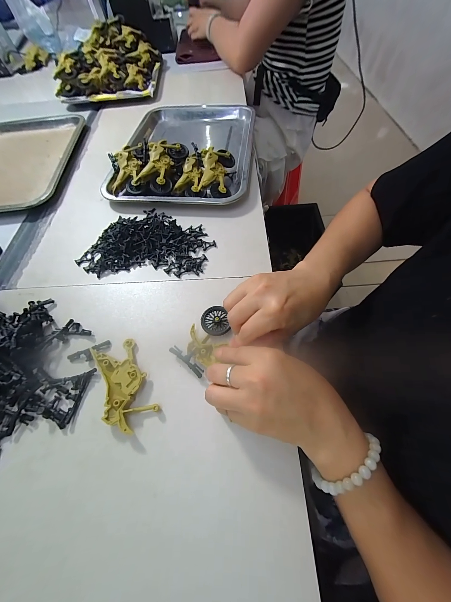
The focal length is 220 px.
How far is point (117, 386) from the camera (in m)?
0.239
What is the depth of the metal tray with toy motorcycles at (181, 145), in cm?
44.7
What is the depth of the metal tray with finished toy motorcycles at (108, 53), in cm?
64.5
